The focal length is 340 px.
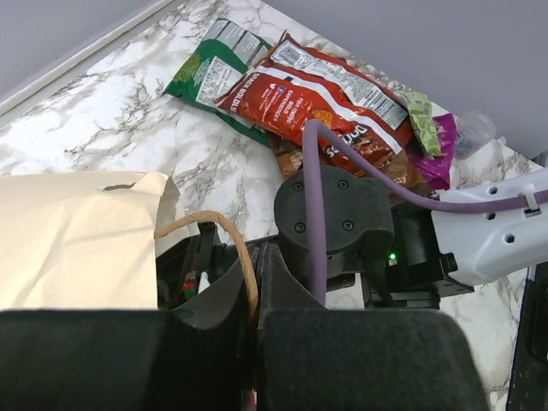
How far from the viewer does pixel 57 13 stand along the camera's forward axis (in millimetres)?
441

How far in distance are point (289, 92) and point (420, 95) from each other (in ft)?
0.643

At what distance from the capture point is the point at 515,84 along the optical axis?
22.28 inches

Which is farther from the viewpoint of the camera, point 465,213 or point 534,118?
point 534,118

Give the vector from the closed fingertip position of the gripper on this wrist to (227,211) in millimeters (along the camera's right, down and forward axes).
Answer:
(-56, -17, 280)

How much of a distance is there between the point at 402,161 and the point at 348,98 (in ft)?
0.345

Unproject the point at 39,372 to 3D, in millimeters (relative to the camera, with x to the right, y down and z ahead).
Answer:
(-21, 14, 29)

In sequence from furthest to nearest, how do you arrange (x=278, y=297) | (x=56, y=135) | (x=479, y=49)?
(x=479, y=49) → (x=56, y=135) → (x=278, y=297)

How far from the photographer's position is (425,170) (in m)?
0.450

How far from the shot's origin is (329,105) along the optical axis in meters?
0.410

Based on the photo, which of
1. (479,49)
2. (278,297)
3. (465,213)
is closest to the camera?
(278,297)

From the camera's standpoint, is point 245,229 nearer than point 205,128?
Yes

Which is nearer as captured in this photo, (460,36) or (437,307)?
(437,307)

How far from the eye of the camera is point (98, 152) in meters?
0.425

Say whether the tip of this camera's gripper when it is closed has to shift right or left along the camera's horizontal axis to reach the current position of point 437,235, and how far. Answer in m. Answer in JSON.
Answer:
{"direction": "right", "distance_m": 0.115}

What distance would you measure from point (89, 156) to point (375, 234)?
1.253 feet

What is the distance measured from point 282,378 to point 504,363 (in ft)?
1.701

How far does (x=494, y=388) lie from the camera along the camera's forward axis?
399mm

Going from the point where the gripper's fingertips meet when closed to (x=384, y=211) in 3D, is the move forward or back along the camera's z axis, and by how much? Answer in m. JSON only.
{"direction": "forward", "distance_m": 0.040}

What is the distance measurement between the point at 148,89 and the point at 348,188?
404 mm

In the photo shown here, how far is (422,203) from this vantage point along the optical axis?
22.3 cm

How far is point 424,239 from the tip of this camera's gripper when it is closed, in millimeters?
138

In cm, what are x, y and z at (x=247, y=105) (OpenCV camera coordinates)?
(-3.6, -13.0, 41.7)

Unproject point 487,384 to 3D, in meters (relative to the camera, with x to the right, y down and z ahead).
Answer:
(0.257, 0.212, 0.404)

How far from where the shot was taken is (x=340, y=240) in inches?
7.15

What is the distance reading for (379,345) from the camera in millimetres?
31

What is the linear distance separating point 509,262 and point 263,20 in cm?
58.2
